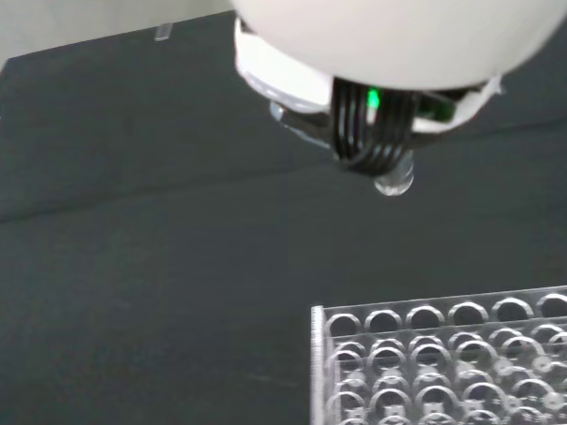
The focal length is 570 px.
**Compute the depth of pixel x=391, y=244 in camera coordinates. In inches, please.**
About 18.2 in.

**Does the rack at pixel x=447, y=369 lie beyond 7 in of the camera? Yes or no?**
yes

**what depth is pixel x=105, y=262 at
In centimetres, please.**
51.5 cm, roughly.

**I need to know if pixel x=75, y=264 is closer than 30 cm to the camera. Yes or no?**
no

